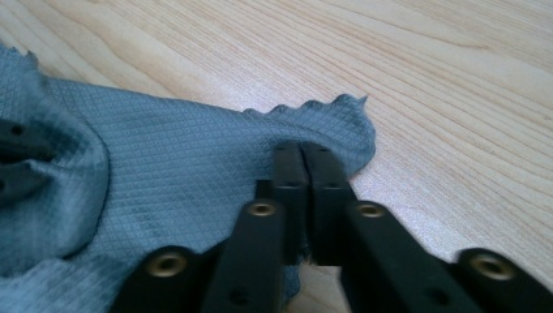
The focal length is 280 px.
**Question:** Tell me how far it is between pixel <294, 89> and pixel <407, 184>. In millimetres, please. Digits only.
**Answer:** 64

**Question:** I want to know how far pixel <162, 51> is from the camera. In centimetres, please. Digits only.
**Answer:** 14.1

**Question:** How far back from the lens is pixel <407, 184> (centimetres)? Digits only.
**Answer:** 11.3

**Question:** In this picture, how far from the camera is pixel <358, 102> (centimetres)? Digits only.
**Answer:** 12.2

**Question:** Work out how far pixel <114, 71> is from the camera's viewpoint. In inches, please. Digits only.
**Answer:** 5.4

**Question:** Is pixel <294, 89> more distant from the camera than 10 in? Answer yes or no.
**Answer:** no

